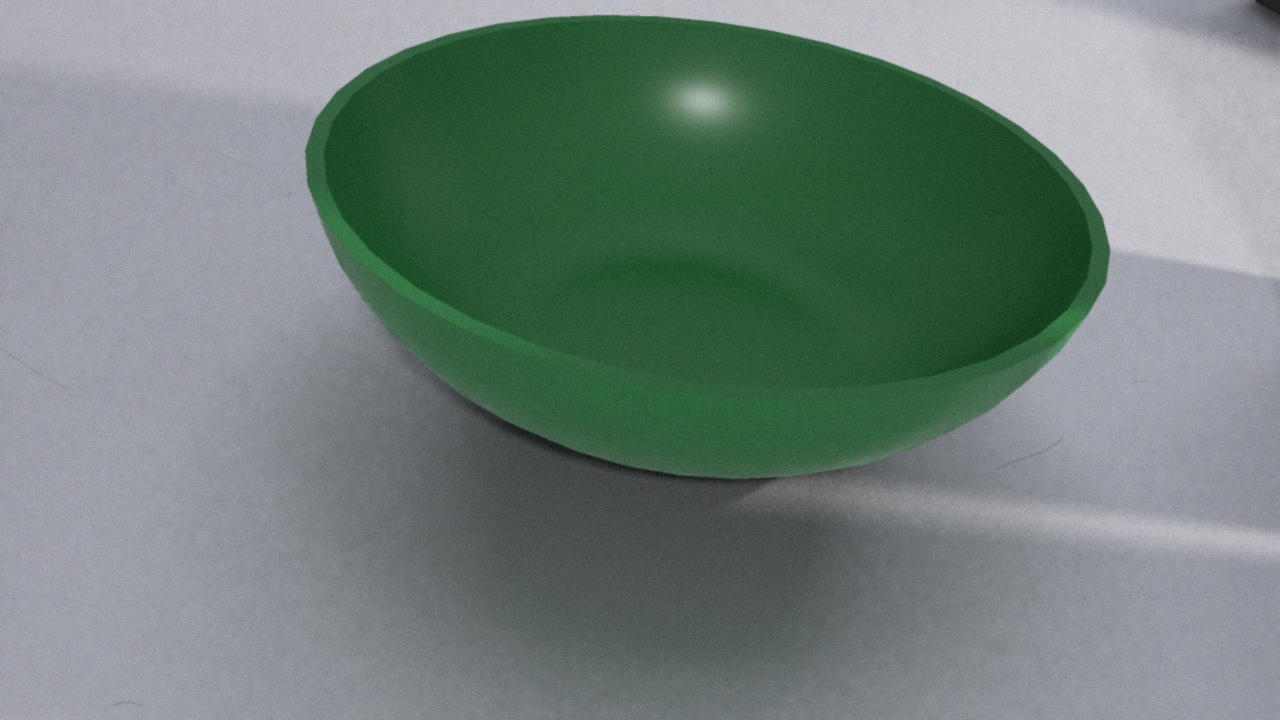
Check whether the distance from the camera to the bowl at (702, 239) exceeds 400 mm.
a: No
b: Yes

a

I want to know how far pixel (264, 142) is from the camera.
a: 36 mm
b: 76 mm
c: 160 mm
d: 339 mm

d

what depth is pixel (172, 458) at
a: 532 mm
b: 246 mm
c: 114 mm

b

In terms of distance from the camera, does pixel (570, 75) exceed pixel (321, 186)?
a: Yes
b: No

a

